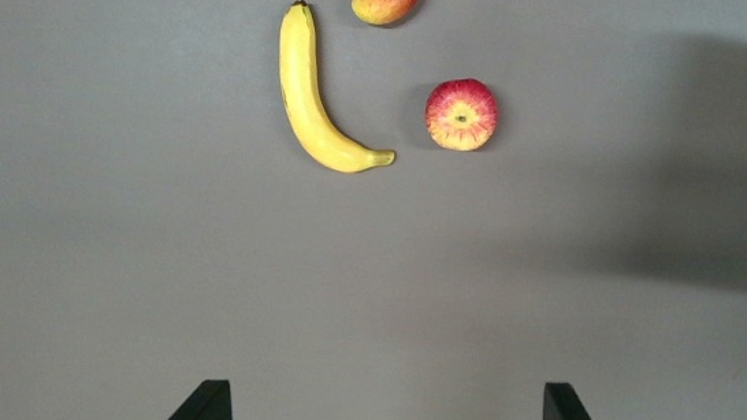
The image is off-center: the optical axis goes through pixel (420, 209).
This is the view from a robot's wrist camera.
Describe the banana's position with the gripper's fingertips as the reference point: three values x, y, z in cm, camera axes x right, y down, z forward.
=> [-8.0, -12.6, 40.2]
Roughly where is the apple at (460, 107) relative to the camera, in cm? Use x right, y down, z forward for the axes and give x, y, z.
=> [4.0, -10.1, 52.5]
